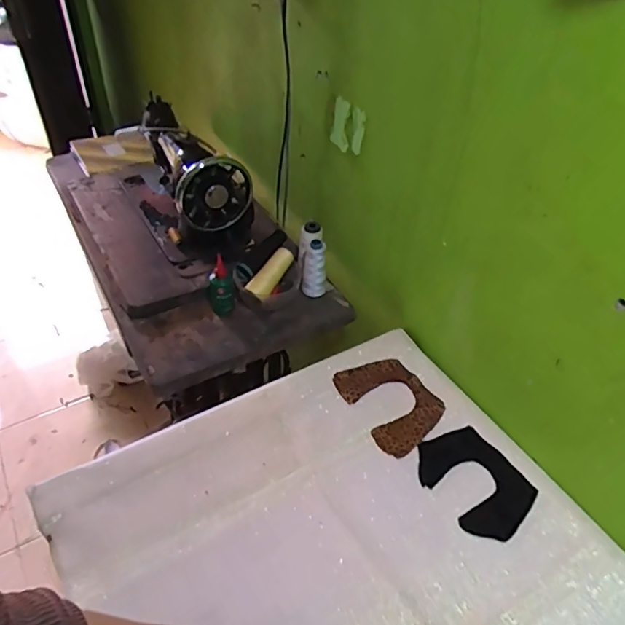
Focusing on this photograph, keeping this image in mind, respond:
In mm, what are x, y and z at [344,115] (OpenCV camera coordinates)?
(54, -331, 863)

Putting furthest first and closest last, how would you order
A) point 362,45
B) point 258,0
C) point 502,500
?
1. point 258,0
2. point 362,45
3. point 502,500

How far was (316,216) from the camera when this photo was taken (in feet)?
3.37

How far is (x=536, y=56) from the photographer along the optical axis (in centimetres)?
54.4

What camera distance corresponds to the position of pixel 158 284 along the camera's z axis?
95.4 centimetres

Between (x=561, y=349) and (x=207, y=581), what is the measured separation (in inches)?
20.02

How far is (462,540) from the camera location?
64.5 centimetres

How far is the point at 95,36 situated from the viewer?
1876mm

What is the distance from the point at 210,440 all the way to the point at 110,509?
15.3 cm

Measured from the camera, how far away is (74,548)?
613 mm

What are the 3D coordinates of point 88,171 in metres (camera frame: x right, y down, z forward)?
(-0.555, -0.349, 1.275)

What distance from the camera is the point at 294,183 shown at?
105.6 centimetres

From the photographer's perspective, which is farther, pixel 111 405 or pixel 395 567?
pixel 111 405

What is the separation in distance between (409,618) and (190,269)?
67.7 cm

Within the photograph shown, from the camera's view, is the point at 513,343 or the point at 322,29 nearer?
the point at 513,343

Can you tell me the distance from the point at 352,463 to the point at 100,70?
6.911ft

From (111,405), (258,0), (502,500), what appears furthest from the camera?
(111,405)

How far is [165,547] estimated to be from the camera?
0.63 m

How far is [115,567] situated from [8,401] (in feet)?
4.18

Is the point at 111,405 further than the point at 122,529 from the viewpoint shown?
Yes

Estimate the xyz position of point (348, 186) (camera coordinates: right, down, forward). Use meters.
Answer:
(0.066, -0.231, 0.946)

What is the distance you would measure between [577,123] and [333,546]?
552 mm

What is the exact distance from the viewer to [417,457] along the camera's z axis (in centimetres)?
73.0
